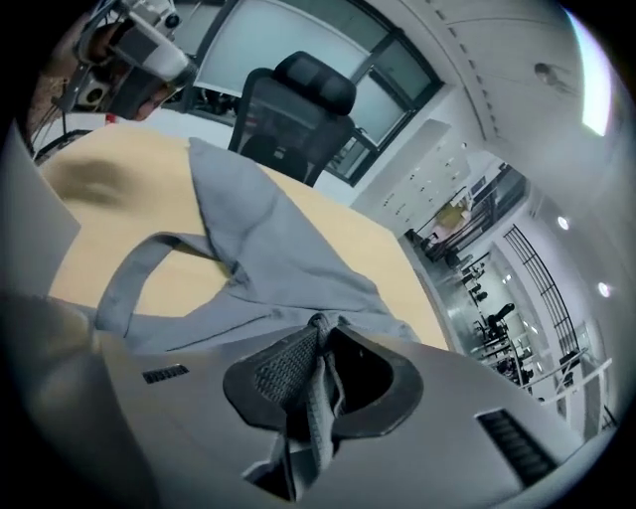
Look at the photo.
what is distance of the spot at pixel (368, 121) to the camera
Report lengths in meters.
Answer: about 1.58 meters
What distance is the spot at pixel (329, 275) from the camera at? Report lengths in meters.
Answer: about 0.21 meters
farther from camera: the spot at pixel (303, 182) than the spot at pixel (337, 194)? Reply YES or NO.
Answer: NO
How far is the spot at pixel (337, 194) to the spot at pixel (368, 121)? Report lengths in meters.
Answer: about 1.11 meters
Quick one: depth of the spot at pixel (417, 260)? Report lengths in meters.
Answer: about 2.35 meters
